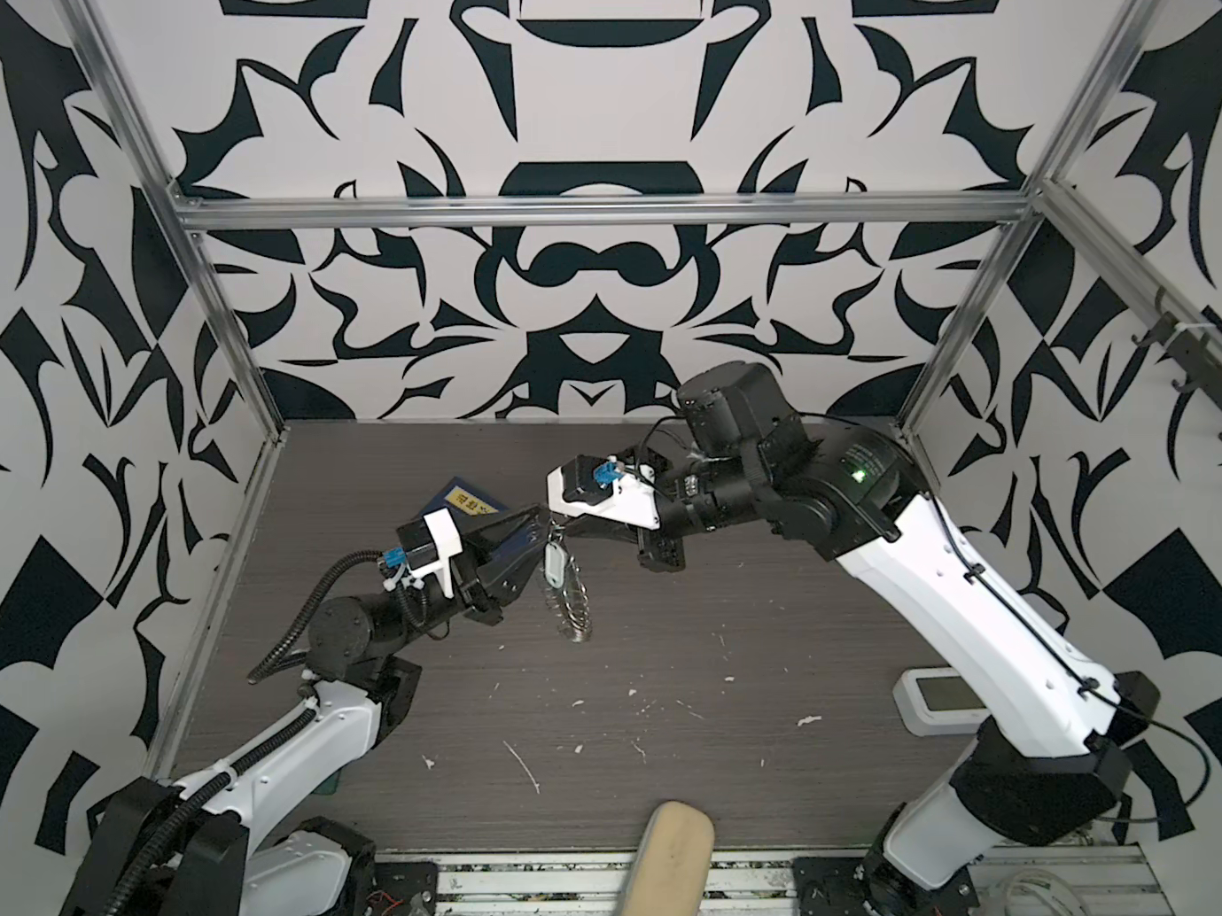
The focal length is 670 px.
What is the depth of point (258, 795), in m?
0.467
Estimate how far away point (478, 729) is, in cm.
88.4
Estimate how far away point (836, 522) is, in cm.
43.5
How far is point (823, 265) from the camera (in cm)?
103.7
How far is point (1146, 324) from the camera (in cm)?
74.6
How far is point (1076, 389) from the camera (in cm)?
88.1
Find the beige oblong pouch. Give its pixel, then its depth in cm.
(661, 896), 72.9 cm
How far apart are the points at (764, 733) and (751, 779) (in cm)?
6.4
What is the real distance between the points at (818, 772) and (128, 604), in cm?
91.3
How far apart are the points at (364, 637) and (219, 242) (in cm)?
74.9
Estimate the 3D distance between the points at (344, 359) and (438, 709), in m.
0.624
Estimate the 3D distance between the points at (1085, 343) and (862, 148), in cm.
38.2
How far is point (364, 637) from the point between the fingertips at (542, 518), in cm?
19.0
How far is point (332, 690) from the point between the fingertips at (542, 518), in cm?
24.2
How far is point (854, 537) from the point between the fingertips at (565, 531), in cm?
26.0
